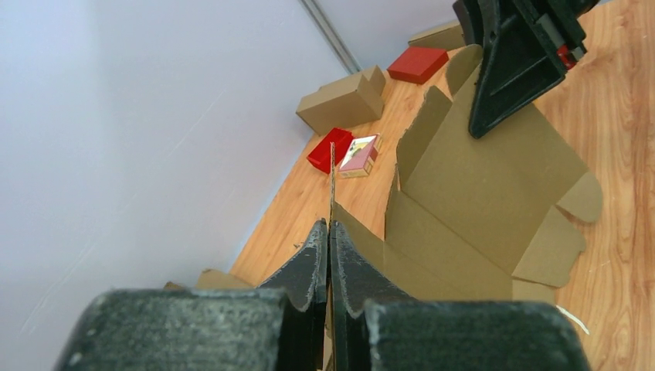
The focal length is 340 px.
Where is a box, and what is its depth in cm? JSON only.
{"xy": [362, 152], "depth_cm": 65.1}
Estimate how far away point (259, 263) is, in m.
0.66
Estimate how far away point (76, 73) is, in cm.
53.8
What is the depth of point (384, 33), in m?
0.85
